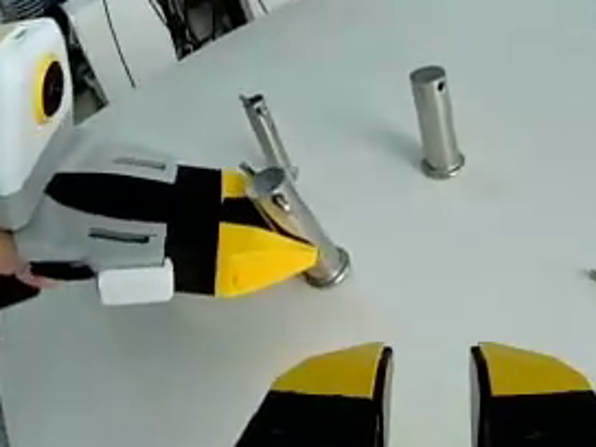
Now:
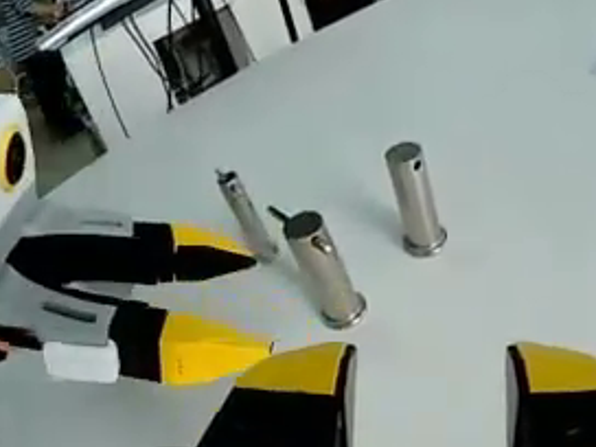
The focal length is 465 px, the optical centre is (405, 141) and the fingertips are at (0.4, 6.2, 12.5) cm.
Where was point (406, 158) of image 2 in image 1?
[430, 80]
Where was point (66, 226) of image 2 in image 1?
[105, 165]
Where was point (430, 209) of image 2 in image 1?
[450, 132]
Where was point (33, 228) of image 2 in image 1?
[71, 164]
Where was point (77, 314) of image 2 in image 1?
[129, 237]
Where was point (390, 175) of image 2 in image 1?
[413, 96]
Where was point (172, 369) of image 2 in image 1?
[226, 281]
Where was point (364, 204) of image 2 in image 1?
[383, 133]
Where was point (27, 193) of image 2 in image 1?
[63, 125]
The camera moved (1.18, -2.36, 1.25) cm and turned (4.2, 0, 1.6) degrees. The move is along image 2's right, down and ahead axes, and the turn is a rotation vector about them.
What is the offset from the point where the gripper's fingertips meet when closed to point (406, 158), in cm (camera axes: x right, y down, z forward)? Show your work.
Match in image 1: (430, 80)
Lens distortion: small
Corrected for the turn = (430, 80) rotated by (-4.2, 0, -1.6) degrees = (429, 114)
Disparity in y = 114 − 158 = -44 px
Pixels from centre = 114 − 141 = -27 px
Depth = (focal length × move down − pixels from centre × move ahead) / disparity = (465 × (-2.36) − (-27) × 1.25) / (-44) = (-1097.4 − (-33.75)) / (-44) = -1063.65 / (-44) = 24.2 cm
Right of the camera = (x − centre x) × depth / focal length = (406 − 405) × 24.2 / 465 = 0.1 cm
Down from the camera = (y − centre y) × depth / focal length = (158 − 141) × 24.2 / 465 = 0.9 cm
Offset = (right, down, depth) − fingertips = (0.1, 0.9, 24.2) − (0.4, 6.2, 12.5) = (-0.3, -5.3, 11.7) cm
Would the fingertips close on that exact spot? no
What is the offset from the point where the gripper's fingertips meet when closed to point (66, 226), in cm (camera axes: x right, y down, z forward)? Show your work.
Match in image 1: (105, 165)
Lens distortion: too large to triangulate
Depth ≈ 18.3 cm
Right of the camera ≈ -16.8 cm
Down from the camera ≈ 4.2 cm
Offset = (right, down, depth) − fingertips = (-16.8, 4.2, 18.3) − (0.4, 6.2, 12.5) = (-17.2, -2.0, 5.8) cm
Would the fingertips close on that exact spot? no
